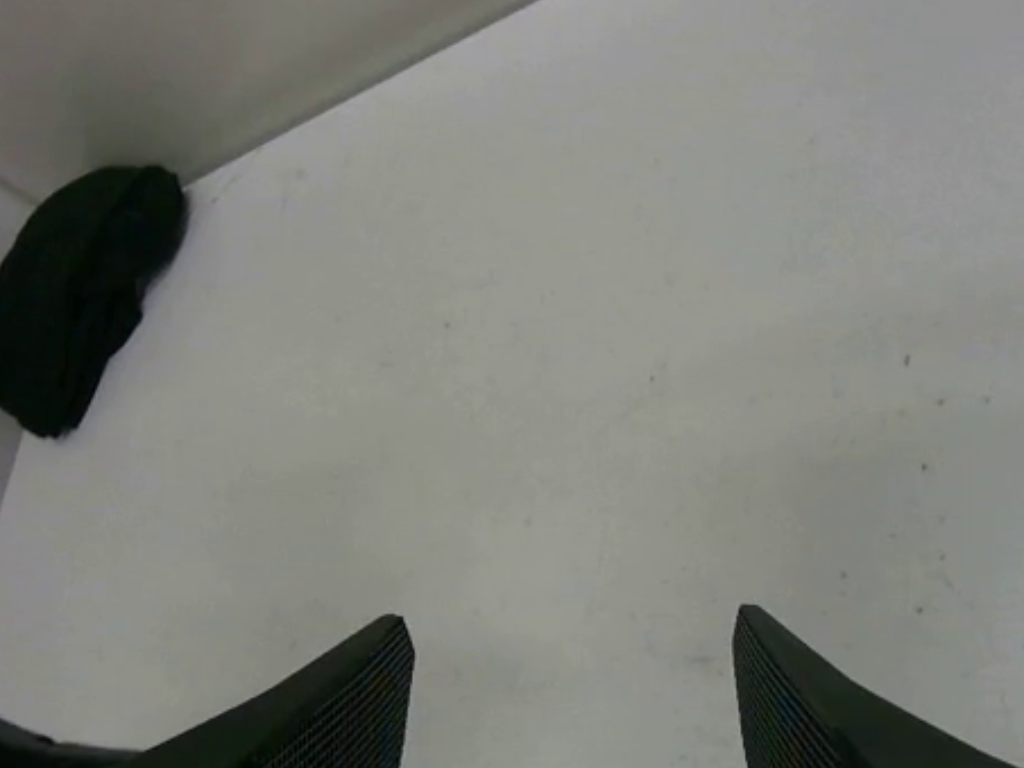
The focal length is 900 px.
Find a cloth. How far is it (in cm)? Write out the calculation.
Position in the image: (80, 268)
Endpoints: (2, 407), (143, 169)
Apparent span = √((143 − 2)² + (407 − 169)²) = 277 px
Real span ≈ 21.2 cm
Distance = focal length × real span ÷ apparent span = 900 × 21.2 ÷ 277 = 68.9 cm
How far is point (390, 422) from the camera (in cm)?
44.5
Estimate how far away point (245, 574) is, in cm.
47.3
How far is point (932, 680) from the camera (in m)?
0.265
